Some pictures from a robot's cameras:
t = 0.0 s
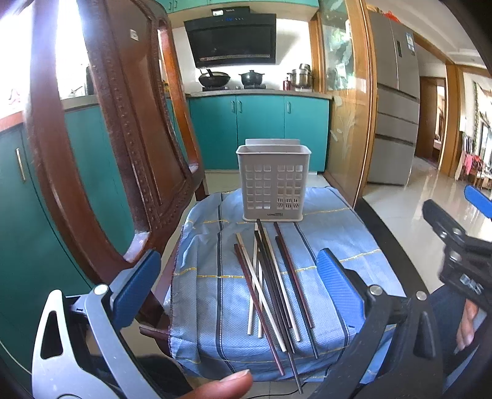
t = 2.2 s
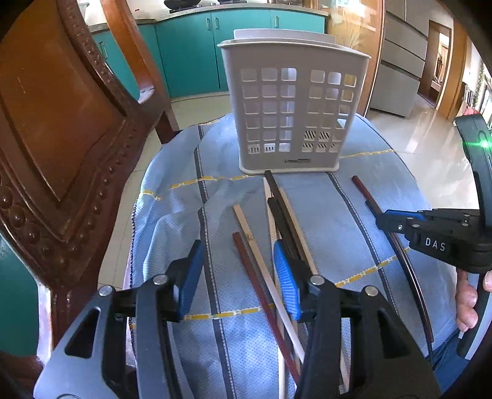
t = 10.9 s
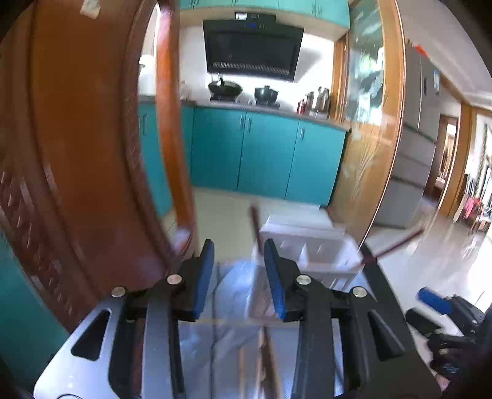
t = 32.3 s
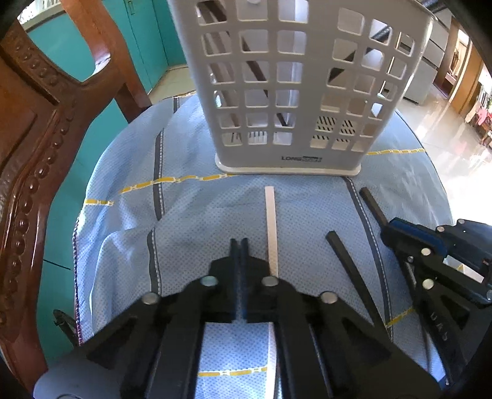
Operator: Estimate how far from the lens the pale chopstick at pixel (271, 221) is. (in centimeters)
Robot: 12.8
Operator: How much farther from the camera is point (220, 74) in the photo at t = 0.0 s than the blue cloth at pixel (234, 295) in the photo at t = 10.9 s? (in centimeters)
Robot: 113.4
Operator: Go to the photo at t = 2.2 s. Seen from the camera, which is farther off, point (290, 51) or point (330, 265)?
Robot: point (330, 265)
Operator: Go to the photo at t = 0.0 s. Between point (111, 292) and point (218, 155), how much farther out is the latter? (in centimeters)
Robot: 159.6
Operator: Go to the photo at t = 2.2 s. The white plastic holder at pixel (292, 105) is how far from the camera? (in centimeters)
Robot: 15.8
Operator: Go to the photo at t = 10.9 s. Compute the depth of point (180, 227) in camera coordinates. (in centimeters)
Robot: 30.6
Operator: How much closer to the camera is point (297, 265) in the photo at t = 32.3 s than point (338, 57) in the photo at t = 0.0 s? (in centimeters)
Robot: 90.8
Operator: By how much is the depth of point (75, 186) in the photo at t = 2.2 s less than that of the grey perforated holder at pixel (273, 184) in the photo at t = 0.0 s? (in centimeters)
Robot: 26.7
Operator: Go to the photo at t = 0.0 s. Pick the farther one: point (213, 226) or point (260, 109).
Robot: point (260, 109)
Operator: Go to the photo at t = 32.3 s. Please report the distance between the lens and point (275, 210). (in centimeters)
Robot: 13.3
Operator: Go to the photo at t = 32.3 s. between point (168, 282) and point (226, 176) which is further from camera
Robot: point (226, 176)
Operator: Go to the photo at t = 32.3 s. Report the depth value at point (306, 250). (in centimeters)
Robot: 11.5
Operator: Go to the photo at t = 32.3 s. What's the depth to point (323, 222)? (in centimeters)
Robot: 12.5
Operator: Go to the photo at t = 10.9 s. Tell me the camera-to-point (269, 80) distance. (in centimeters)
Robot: 151.7
